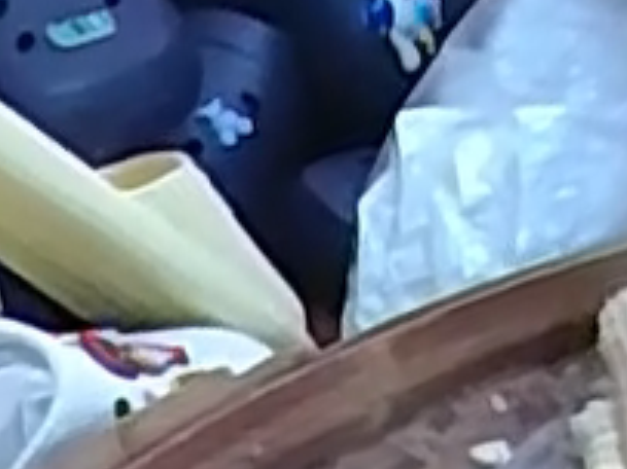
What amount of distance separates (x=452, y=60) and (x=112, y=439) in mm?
284

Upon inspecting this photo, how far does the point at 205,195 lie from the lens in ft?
2.255

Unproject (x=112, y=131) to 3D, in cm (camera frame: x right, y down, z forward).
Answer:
(-9.0, -4.6, 77.0)

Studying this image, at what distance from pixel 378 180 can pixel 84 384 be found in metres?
0.214

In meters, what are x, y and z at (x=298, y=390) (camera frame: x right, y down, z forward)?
(-0.006, 0.055, 0.610)

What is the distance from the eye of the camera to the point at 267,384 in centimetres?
60.1

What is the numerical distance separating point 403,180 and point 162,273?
12.2 centimetres

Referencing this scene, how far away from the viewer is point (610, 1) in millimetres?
735

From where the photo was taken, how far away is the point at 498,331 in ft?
2.207

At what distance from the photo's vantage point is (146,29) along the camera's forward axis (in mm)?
804

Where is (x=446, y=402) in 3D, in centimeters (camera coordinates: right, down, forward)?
(5.1, 6.5, 67.7)

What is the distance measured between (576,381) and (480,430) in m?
0.053

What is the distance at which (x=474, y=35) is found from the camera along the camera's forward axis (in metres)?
0.771

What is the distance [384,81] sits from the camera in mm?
885

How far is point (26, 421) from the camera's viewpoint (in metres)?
0.579

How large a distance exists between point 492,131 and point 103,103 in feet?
0.561

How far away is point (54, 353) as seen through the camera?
23.16 inches
